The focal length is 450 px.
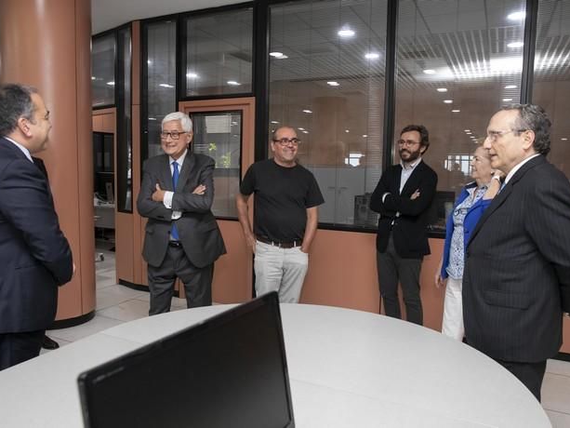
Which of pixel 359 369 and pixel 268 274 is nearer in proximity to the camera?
pixel 359 369

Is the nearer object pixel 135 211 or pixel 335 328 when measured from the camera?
pixel 335 328

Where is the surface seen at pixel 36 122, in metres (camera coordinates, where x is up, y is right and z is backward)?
(0.38, -1.03, -1.85)

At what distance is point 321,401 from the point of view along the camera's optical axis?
1.29 meters

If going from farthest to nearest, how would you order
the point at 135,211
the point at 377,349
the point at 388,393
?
1. the point at 135,211
2. the point at 377,349
3. the point at 388,393

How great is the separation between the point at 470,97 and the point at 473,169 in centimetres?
137

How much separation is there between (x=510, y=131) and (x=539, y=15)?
8.25ft

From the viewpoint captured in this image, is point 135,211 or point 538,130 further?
point 135,211

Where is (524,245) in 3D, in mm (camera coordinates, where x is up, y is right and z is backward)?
(-117, 899, -1704)

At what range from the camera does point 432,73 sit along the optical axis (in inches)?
157

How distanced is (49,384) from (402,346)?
1191 mm

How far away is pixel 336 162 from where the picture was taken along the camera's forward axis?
14.4 feet

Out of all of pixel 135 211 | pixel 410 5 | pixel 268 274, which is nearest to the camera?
pixel 268 274

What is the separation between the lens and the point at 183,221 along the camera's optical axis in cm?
302

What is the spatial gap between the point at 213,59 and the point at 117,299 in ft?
9.35

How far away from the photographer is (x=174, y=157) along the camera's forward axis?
3118 mm

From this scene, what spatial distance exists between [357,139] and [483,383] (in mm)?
3123

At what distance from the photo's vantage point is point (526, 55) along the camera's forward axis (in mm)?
3672

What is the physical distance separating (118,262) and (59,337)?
1898 mm

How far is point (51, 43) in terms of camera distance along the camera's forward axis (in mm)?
3755

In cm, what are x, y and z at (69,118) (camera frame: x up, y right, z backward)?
(83, -188, -387)

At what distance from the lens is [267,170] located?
344cm

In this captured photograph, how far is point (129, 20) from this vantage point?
515 cm
